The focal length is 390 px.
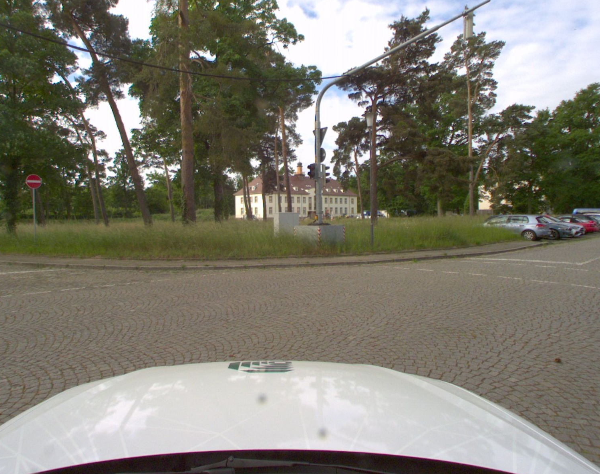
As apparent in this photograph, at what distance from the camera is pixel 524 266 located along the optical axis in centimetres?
1192

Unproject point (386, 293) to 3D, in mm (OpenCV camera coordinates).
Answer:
(1615, 1054, 7853)

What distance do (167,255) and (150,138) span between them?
14757mm

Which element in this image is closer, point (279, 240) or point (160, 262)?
point (160, 262)

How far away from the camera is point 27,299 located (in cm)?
702

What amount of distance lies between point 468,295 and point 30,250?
1578 centimetres

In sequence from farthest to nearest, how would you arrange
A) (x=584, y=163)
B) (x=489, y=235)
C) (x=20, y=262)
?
1. (x=584, y=163)
2. (x=489, y=235)
3. (x=20, y=262)

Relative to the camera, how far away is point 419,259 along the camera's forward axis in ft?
47.1

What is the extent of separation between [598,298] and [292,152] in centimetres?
6092

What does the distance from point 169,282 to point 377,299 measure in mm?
4944

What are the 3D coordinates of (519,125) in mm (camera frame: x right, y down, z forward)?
(34860, -18044, 66540)

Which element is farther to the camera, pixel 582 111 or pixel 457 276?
pixel 582 111

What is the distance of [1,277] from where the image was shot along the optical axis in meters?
9.91

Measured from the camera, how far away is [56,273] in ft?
36.1

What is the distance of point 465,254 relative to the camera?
51.3 feet

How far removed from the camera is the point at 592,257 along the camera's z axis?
46.5 feet

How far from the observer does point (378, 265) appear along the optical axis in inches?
502

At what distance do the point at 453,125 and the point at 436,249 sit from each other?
59516mm

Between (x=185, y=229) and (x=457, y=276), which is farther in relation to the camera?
(x=185, y=229)

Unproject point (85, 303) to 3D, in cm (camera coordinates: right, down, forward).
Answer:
(-396, 121, 678)

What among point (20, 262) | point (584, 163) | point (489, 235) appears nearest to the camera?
point (20, 262)

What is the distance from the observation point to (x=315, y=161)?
15543mm

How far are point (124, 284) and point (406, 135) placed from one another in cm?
2136
